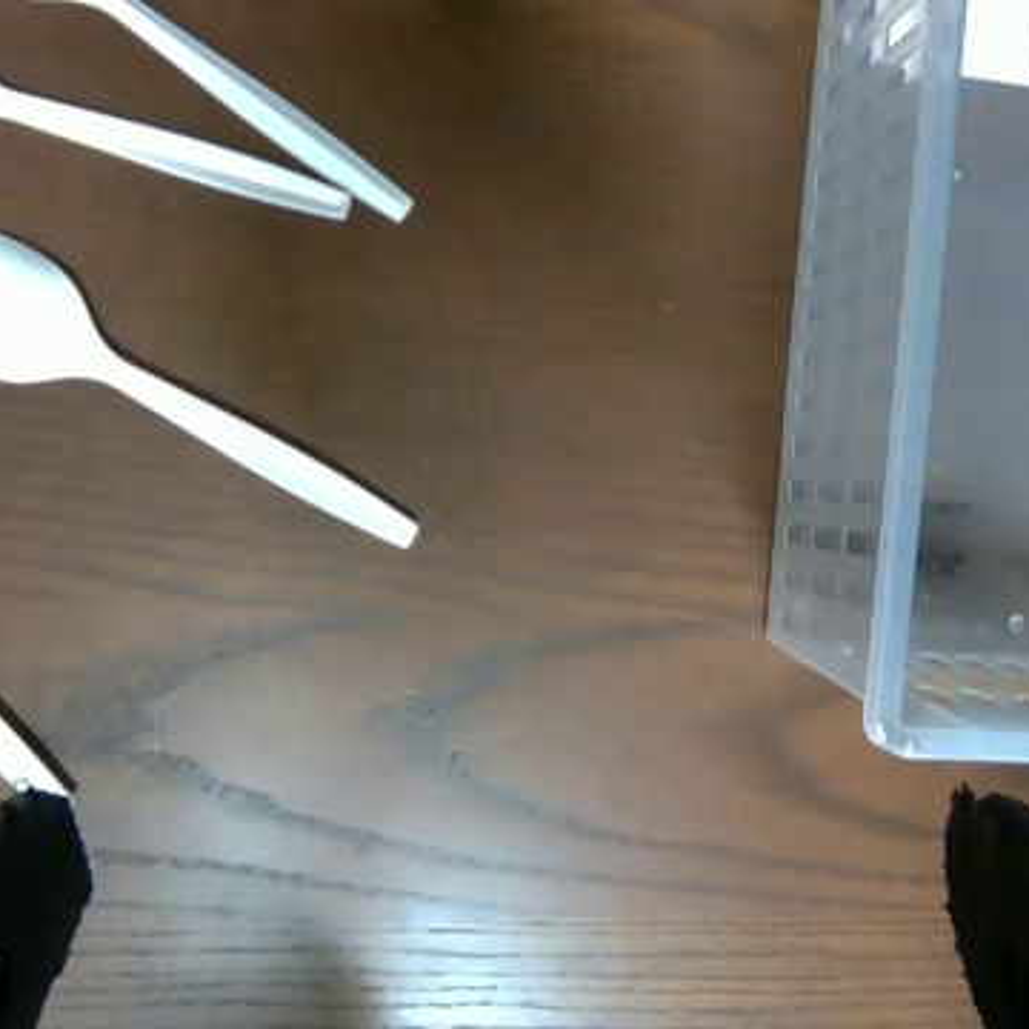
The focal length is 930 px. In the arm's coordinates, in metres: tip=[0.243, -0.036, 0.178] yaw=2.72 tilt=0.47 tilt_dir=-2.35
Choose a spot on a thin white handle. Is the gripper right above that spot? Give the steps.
Thin white handle: pixel (281, 127)
Going straight down, the gripper lands at: (394, 614)
Offset right in the picture: about -0.033 m
Offset up in the picture: about 0.143 m
Picture right, in the arm's axes = (cos(yaw), sin(yaw)) = (cos(2.72), sin(2.72)) = (-0.912, 0.409)
Picture up, in the arm's axes = (-sin(yaw), cos(yaw)) = (-0.409, -0.912)
Move = offset right * picture right + offset up * picture up = -0.033 * (-0.912, 0.409) + 0.143 * (-0.409, -0.912) = (-0.028, -0.144) m
Goal = tip + move = (0.243, -0.036) + (-0.028, -0.144) = (0.215, -0.180) m
Length of the move = sqrt((-0.028)^2 + (-0.144)^2) = 0.147 m
Lined up (within 0.02 m)? 0.147 >= 0.02, so no
